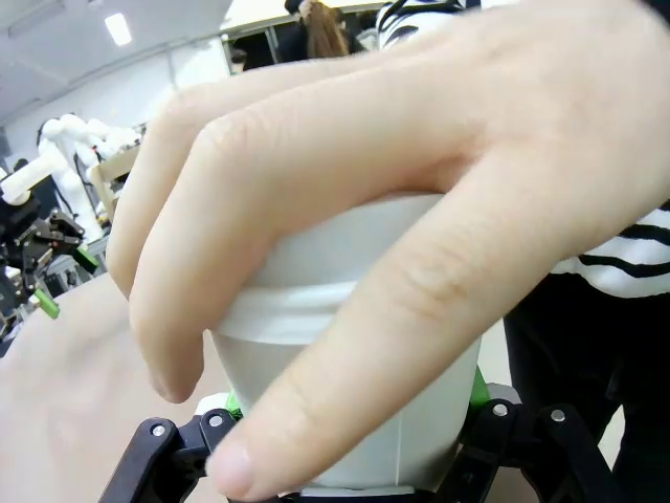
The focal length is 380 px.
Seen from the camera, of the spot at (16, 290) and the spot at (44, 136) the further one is the spot at (44, 136).
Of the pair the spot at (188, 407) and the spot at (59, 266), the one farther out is the spot at (59, 266).
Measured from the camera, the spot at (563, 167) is 6.2 centimetres away.
